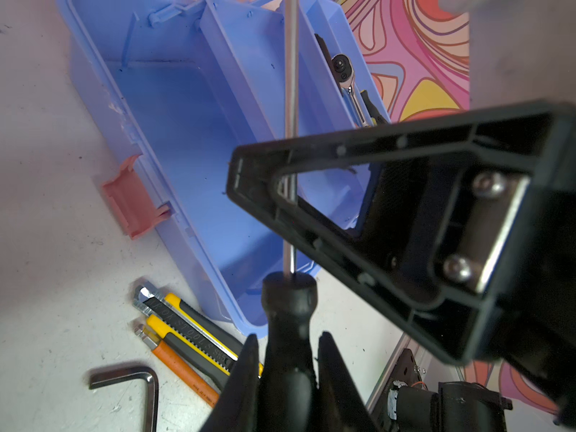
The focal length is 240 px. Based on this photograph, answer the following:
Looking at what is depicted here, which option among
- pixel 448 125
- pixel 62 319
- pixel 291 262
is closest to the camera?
pixel 448 125

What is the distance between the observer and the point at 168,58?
259 millimetres

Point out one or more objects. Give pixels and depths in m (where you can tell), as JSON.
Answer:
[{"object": "table", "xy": [10, 187], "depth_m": 0.164}, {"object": "pink latch", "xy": [132, 204], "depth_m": 0.193}, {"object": "screwdriver", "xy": [289, 93], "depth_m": 0.080}, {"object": "ratchet", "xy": [346, 80], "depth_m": 0.280}, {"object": "adjoining tray", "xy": [318, 123]}]

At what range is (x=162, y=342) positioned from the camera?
197mm

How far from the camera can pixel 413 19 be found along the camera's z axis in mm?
510

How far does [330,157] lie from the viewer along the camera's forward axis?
0.07 meters

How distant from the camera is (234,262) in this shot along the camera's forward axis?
0.26 meters

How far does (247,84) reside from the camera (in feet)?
0.67

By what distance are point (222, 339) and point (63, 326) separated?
0.383 feet

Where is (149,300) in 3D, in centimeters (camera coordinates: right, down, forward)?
(-11.4, 6.5, 19.8)

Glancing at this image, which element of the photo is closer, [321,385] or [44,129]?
[321,385]

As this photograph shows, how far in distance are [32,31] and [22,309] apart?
203 millimetres

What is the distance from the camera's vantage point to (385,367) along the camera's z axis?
412 mm

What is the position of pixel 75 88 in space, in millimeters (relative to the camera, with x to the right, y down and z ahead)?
(-182, -102, 202)

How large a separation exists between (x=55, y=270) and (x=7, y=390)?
67mm

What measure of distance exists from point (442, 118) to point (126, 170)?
0.20 meters

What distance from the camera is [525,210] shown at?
5.8 centimetres

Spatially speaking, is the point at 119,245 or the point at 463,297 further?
the point at 119,245
